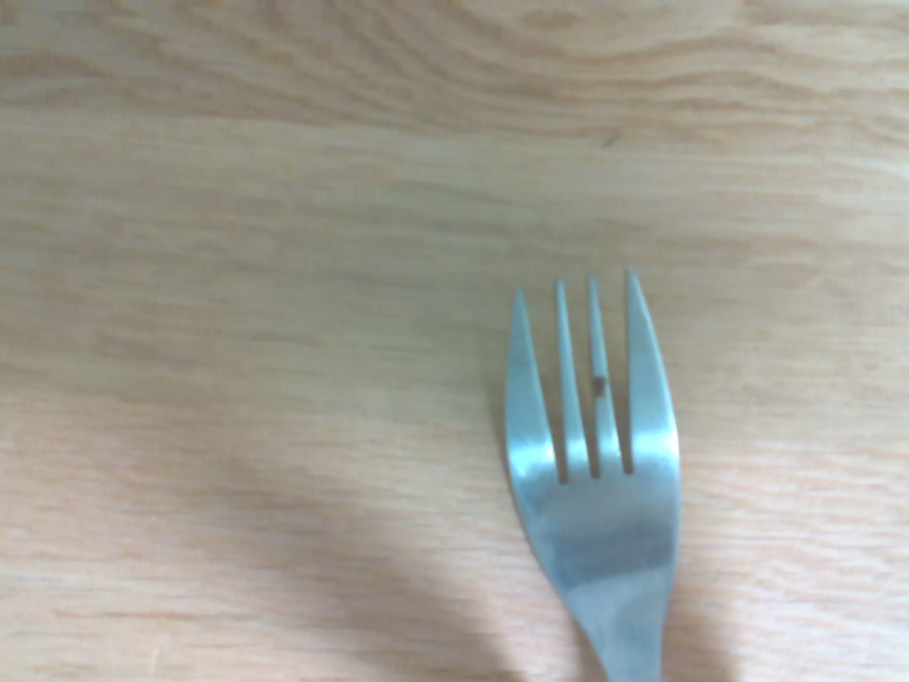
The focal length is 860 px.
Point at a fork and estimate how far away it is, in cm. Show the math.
Pixel: (604, 532)
Edge pixels: (513, 488), (677, 471)
Span in pixels = √((677 - 513)² + (488 - 471)²) = 165 px
Actual span ≈ 2.7 cm
Distance = focal length · actual span / span in pixels = 860 · 2.7 / 165 = 14.1 cm
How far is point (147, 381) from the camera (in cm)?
14.9
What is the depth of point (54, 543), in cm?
14.8
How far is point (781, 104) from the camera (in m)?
0.15
